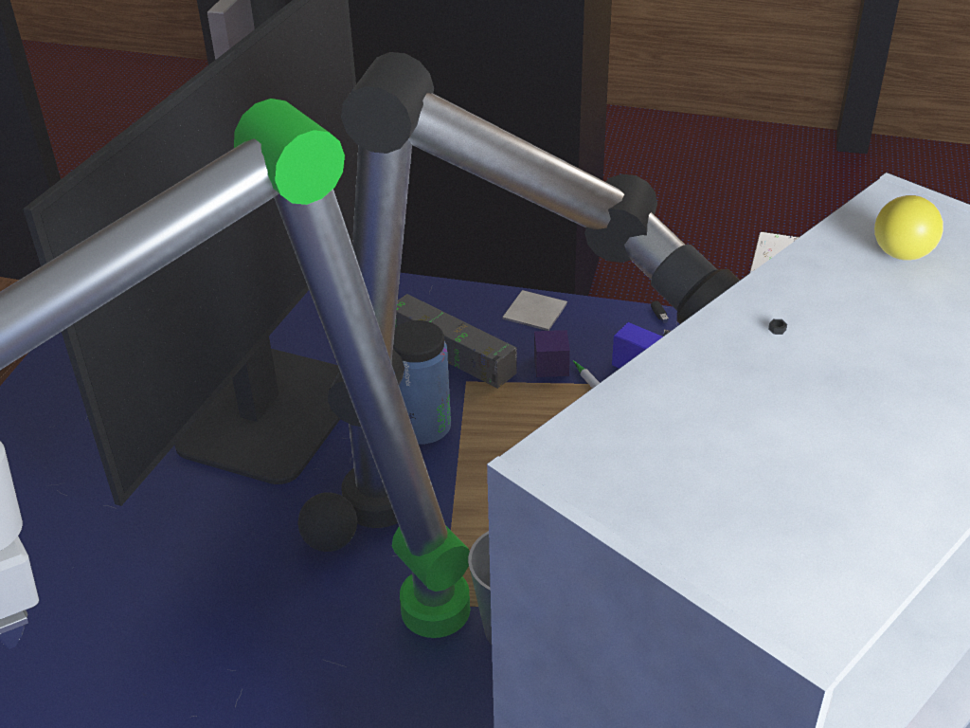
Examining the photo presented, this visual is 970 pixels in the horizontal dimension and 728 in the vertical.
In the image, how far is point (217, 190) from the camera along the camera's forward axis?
2.676ft

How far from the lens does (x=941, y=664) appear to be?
2.502ft

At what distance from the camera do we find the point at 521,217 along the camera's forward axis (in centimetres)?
269.1

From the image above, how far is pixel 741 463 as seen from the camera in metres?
0.65

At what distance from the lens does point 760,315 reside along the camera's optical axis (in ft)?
2.48

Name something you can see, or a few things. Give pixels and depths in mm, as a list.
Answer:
- tile (535,310): 1669 mm
- ball (327,521): 1294 mm

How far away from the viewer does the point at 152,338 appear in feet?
3.99

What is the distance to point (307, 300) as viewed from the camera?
1704 mm

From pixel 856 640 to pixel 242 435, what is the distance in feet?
3.38

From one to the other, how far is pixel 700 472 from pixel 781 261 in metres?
0.21

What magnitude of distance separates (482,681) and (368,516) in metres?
0.24

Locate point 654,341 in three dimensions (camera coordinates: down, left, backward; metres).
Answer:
(-0.029, -0.217, -1.532)

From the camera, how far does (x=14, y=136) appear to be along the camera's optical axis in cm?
268.4

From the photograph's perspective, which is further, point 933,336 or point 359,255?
point 359,255

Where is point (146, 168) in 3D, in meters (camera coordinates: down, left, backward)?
(-0.187, 0.325, -1.143)

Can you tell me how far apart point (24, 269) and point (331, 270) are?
7.487ft

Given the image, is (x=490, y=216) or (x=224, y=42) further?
(x=224, y=42)

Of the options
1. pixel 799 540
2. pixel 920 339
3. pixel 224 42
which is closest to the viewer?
pixel 799 540
